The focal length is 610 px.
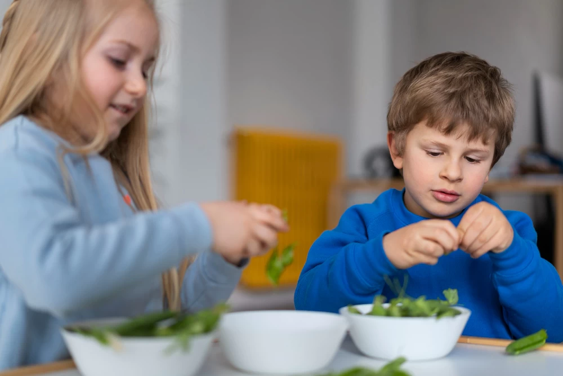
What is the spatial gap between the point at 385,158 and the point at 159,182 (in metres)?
1.58

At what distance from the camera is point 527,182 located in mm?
3160

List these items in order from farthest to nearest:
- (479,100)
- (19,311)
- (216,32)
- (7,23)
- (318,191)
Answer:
(318,191) → (216,32) → (479,100) → (7,23) → (19,311)

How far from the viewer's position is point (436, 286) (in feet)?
3.34

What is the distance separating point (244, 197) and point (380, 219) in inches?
96.6

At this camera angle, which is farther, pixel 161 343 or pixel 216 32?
pixel 216 32

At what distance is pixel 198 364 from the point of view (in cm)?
56

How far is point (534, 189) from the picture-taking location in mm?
3168

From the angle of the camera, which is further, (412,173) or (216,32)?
(216,32)

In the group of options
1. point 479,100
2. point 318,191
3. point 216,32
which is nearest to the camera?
point 479,100

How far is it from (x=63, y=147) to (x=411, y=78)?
64 cm

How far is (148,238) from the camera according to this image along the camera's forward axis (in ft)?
1.91

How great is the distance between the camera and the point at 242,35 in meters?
3.61

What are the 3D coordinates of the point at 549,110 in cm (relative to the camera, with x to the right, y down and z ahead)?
(192, -55, 434)

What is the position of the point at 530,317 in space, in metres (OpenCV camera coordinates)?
(0.37, 0.19, 0.91)

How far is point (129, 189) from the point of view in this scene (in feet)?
3.02

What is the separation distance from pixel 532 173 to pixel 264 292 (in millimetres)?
1792

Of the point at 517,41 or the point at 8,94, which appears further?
the point at 517,41

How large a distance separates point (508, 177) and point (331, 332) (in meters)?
3.17

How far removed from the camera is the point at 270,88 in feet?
12.4

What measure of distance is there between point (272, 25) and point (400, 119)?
9.25 ft

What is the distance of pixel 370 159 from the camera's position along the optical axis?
3832 mm

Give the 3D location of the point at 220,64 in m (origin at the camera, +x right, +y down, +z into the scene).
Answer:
(-0.31, -0.63, 3.13)
